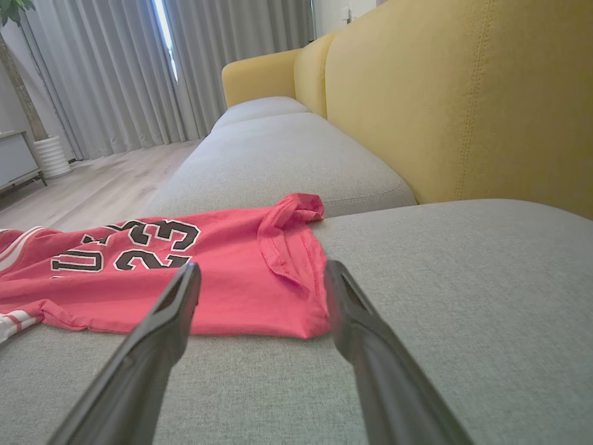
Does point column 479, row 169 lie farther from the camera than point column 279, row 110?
No.
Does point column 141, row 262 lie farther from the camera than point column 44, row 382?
Yes.
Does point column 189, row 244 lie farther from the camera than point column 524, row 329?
Yes.
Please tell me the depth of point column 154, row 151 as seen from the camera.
~307.7 cm.
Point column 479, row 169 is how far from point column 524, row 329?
~37.0 cm.
